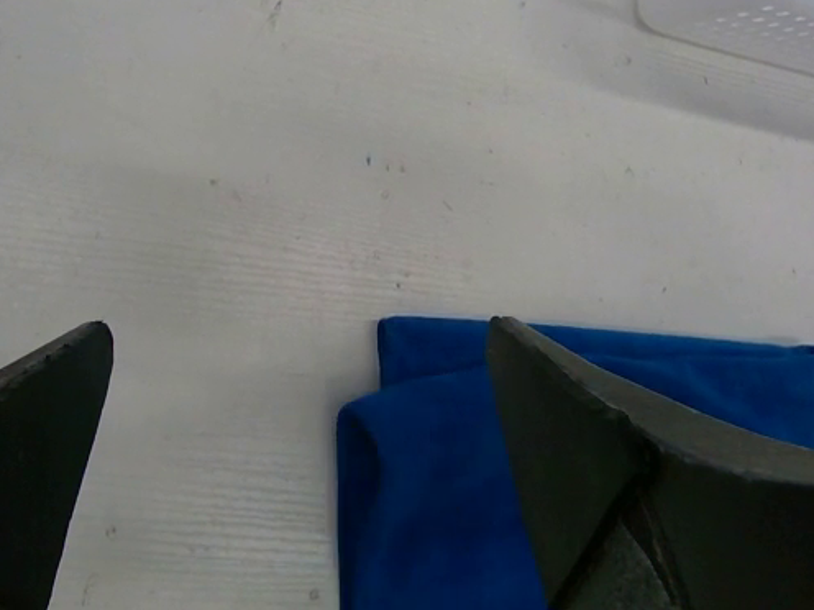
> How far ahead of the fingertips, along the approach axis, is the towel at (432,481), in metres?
Estimated 0.027 m.
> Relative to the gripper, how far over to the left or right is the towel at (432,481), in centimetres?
Around 5.3 cm right.
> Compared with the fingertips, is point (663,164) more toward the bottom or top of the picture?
Point (663,164) is nearer the top of the picture than the fingertips.
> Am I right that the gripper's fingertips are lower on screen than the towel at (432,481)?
No.
